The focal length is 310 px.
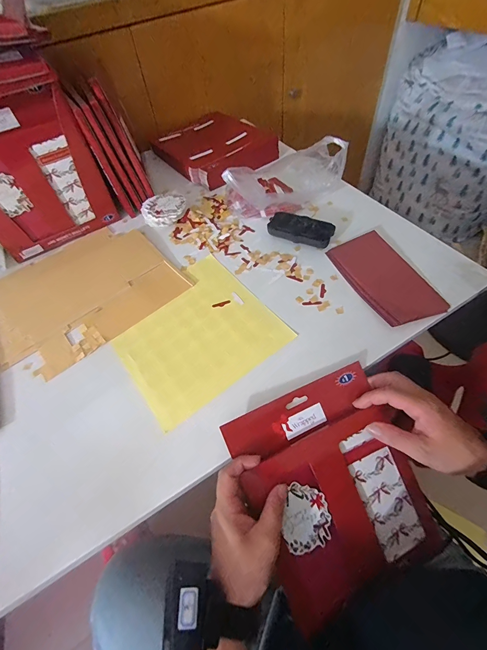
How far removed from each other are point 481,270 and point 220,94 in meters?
0.749

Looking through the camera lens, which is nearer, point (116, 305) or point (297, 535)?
point (297, 535)

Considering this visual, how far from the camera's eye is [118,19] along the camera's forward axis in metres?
0.617

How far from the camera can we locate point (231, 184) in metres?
0.499

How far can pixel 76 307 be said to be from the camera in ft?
1.592

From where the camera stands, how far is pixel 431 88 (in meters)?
1.047

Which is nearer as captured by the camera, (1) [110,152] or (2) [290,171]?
(1) [110,152]

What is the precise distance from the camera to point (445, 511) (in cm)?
76.3

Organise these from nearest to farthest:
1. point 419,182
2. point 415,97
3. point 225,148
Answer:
point 225,148 < point 415,97 < point 419,182

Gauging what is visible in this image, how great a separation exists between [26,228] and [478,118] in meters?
1.290

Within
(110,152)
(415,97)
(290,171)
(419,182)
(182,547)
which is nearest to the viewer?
(182,547)

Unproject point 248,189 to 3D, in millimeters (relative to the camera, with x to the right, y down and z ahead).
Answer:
(10, -237, 534)

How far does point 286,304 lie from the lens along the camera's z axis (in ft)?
1.530

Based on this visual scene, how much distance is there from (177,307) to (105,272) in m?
0.153

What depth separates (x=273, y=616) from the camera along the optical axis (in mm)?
370

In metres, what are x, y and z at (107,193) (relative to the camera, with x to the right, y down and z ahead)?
(-0.252, -0.244, 0.566)

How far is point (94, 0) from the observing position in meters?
0.581

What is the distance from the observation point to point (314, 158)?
58.3 centimetres

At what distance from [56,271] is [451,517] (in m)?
1.037

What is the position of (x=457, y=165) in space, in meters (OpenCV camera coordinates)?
(0.767, -0.569, 1.091)

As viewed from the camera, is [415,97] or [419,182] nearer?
[415,97]

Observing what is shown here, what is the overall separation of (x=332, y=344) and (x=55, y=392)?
385 mm

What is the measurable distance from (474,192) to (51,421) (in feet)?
4.733
